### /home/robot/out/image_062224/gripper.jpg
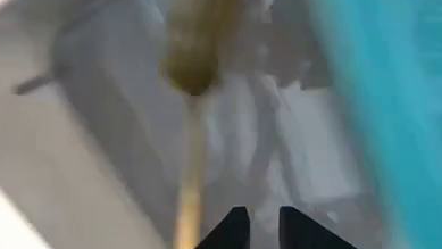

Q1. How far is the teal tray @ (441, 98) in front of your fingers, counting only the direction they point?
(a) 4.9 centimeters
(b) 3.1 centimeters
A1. (a)

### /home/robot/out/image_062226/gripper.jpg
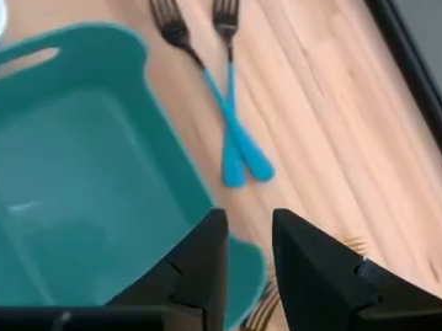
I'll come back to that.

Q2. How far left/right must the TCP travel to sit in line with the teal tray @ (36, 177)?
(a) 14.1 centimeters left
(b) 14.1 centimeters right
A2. (a)

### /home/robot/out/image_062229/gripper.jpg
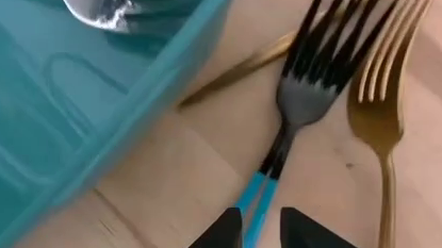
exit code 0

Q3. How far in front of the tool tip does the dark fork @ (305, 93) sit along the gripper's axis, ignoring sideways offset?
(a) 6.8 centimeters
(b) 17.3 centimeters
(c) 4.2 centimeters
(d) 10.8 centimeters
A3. (c)

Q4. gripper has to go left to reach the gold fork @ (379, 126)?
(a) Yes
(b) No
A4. (b)

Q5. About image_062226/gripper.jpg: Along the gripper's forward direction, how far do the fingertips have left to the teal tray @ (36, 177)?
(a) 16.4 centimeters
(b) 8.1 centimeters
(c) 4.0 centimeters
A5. (a)

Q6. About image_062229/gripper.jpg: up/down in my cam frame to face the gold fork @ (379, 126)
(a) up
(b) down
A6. (a)

